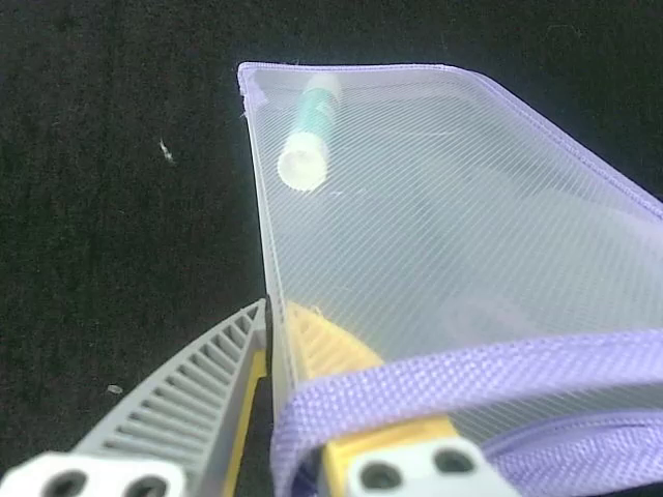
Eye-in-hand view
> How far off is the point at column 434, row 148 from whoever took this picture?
About 0.254 meters.
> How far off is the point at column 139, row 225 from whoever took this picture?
About 0.245 meters.
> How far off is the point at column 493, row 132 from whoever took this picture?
About 0.262 meters.
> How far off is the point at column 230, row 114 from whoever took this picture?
About 0.251 meters.
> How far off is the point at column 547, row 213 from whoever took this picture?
About 0.242 meters.
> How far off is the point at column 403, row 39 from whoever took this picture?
About 0.260 meters.
